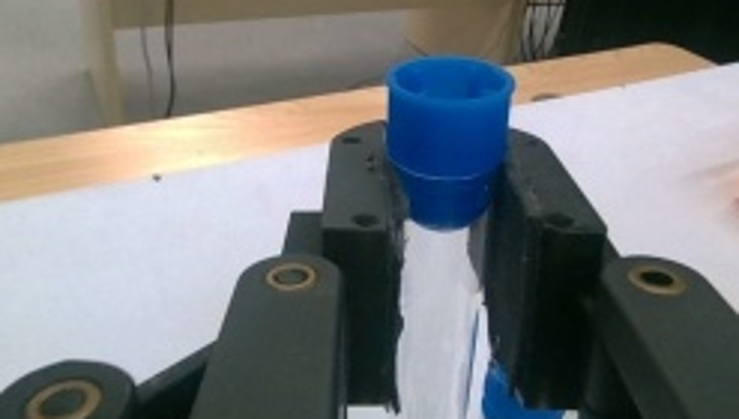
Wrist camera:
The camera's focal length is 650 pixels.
The distance between the lens and pixel (722, 193) is 42.8 cm.
The 3D distance between pixel (614, 237) and pixel (501, 85) comes to 30.5 cm.
Of pixel (142, 166) and pixel (501, 85), the lower depth value goes to pixel (501, 85).
The z-distance from the camera to pixel (109, 270) is 31.1 cm.
From where the picture was taken, pixel (261, 136) is about 46.6 cm away.
Looking through the camera, pixel (614, 237) is about 37.3 cm away.
